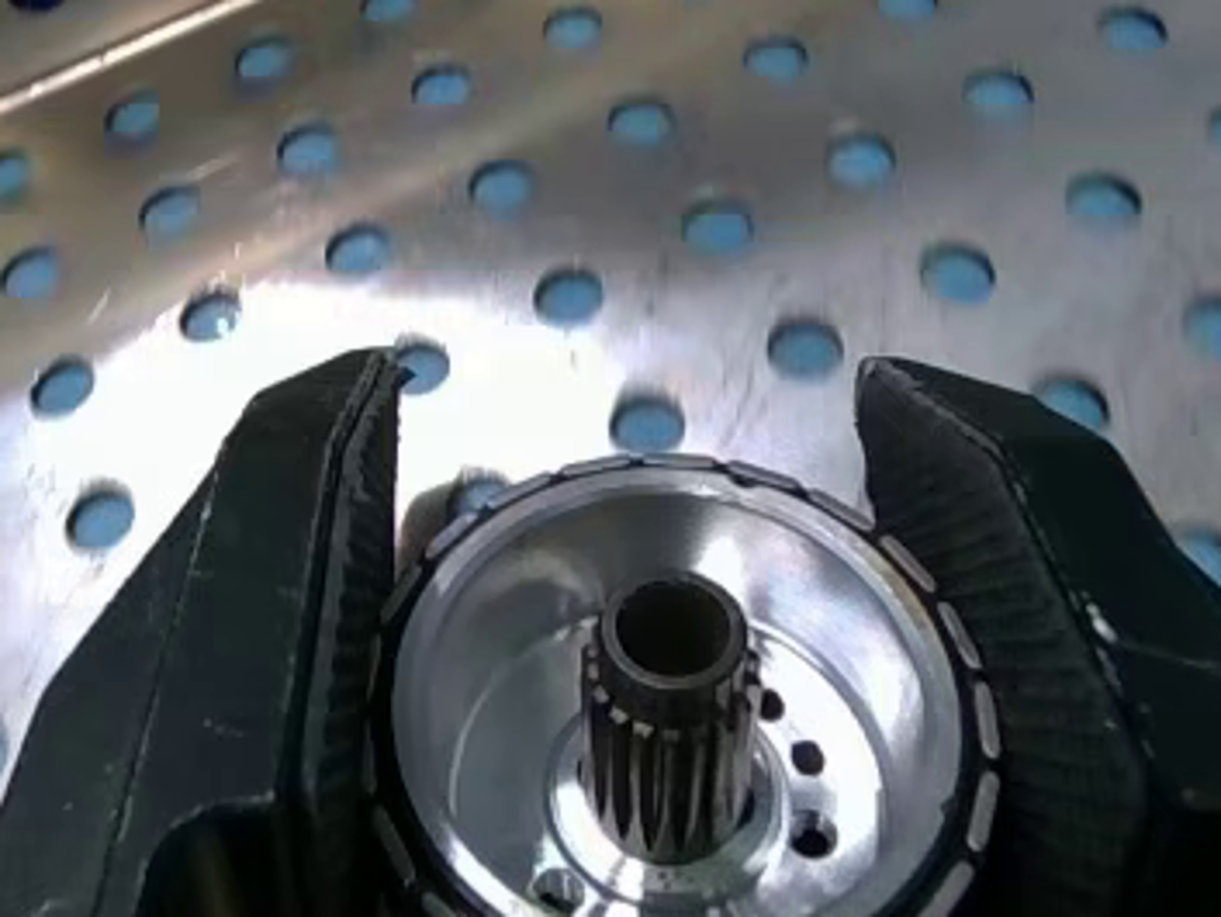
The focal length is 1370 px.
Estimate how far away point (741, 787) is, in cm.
7.6
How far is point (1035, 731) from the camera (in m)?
0.07
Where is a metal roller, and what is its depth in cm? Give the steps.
Pixel: (672, 738)
Edges: (378, 778), (994, 778)
Span in the image = 994 − 378 = 616 px
True span ≈ 3.3 cm
Depth = focal length × true span ÷ span in the image = 1370 × 3.3 ÷ 616 = 7.3 cm
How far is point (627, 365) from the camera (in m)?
0.13
